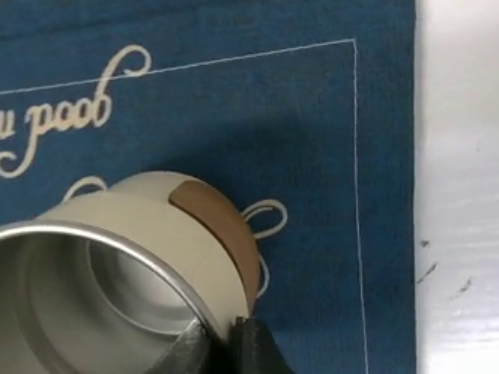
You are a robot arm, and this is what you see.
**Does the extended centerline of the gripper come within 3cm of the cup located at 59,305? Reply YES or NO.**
NO

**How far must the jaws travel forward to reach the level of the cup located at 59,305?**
0.025m along the approach axis.

